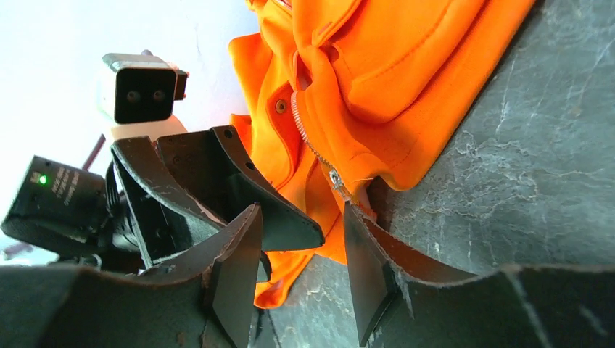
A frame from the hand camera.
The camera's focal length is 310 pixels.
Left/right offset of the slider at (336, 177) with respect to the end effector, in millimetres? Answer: I'd say 18 mm right.
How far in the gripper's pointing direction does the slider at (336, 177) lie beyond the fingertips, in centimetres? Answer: About 2.8 cm, forward only.
